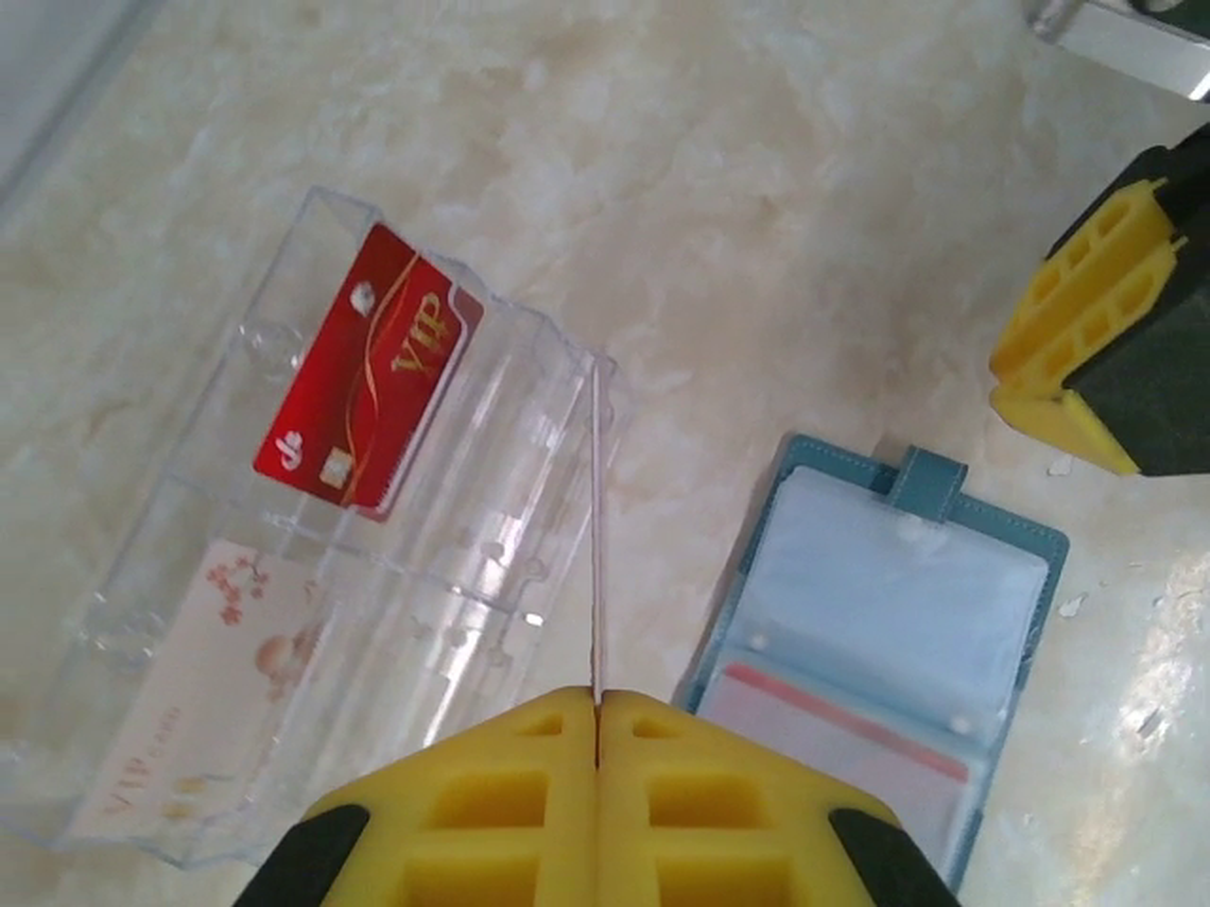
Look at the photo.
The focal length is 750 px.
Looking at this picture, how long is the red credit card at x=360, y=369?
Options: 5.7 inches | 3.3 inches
3.3 inches
